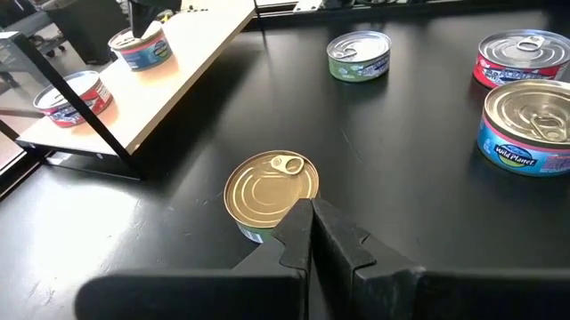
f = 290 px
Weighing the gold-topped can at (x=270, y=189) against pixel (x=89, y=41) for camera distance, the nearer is the gold-topped can at (x=270, y=189).
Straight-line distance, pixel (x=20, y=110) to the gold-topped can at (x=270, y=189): 3423 millimetres.
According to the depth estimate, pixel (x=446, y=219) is 237 millimetres from the camera.
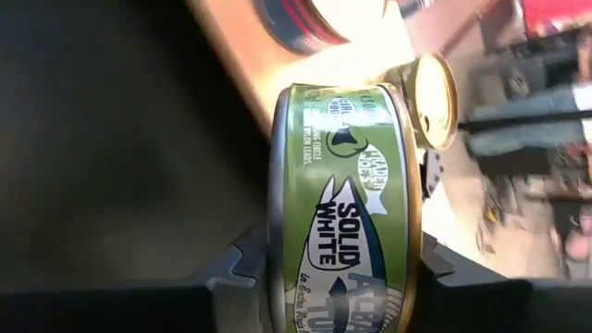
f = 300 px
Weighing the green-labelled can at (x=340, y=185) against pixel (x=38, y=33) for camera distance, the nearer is the green-labelled can at (x=340, y=185).
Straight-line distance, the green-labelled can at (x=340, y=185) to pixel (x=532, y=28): 3898 millimetres.
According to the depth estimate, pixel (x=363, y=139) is 70 millimetres from the camera.
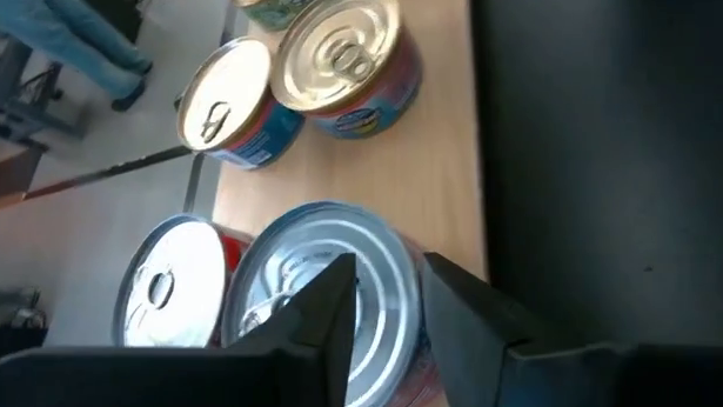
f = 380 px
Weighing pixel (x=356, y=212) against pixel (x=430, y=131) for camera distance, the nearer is pixel (x=356, y=212).
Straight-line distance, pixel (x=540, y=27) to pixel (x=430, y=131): 111 millimetres.
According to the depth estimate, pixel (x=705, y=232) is 169 millimetres from the camera.
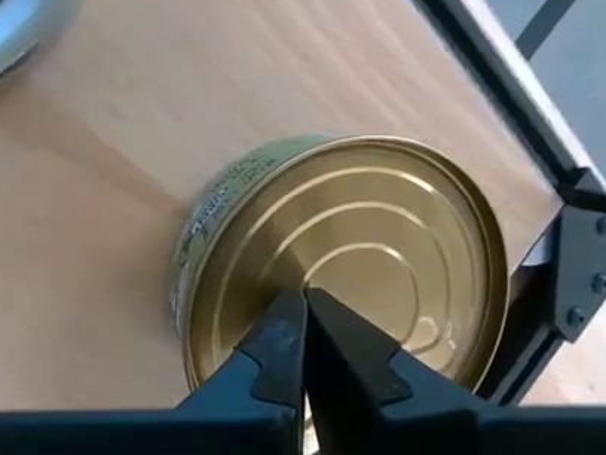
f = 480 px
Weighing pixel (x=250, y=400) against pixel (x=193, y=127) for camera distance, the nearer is pixel (x=250, y=400).
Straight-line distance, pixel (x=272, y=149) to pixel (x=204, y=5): 39 millimetres.
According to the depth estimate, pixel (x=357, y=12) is 133 millimetres from the camera.
